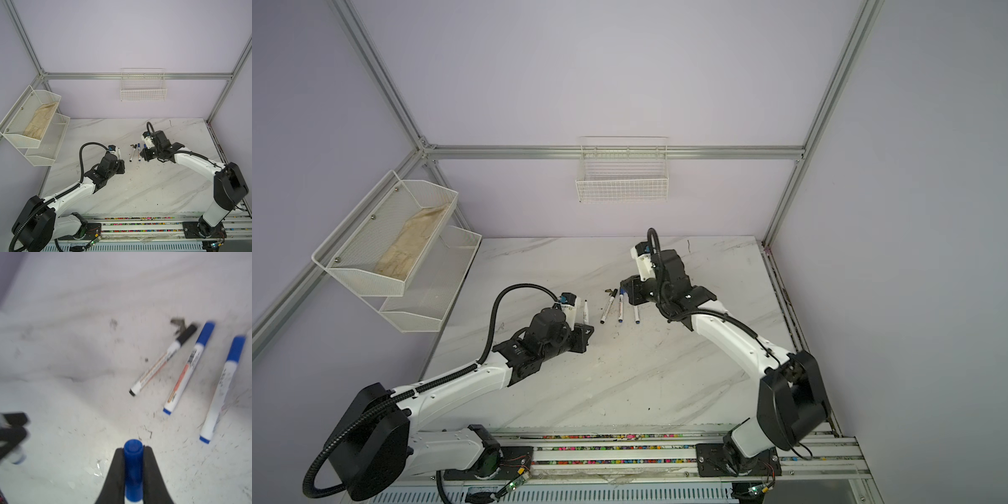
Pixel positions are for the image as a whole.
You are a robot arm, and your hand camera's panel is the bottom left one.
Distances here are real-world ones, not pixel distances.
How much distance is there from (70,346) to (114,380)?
0.431 ft

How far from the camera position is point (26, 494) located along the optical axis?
11.28 inches

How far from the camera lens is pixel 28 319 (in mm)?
381

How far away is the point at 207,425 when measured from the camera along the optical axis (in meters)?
0.178

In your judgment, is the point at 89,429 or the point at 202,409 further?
the point at 89,429

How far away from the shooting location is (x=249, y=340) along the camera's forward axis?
0.598 feet

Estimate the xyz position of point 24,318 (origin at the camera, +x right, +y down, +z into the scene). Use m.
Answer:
(-0.270, -0.151, 0.388)

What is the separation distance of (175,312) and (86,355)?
18.0 cm

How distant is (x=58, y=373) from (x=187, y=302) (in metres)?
0.279

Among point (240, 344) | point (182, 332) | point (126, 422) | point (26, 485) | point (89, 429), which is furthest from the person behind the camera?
point (26, 485)

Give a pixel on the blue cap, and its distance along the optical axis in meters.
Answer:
(133,468), 0.083 meters

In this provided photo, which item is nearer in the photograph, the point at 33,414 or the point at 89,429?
the point at 89,429

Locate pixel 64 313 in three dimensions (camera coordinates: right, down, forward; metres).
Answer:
(-0.141, -0.141, 0.331)

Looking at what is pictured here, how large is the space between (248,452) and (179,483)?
0.092 metres

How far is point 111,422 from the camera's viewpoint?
0.792ft

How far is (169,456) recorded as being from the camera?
19.9 centimetres

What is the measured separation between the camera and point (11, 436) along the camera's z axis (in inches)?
5.39

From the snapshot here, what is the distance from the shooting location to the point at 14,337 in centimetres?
39.1
